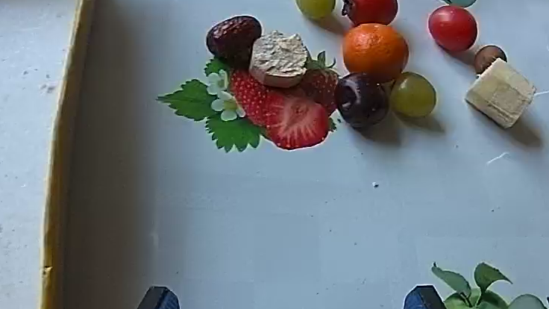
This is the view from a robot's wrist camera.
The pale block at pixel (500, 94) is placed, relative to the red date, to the right in this shot.
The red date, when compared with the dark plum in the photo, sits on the left.
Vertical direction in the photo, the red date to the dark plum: down.
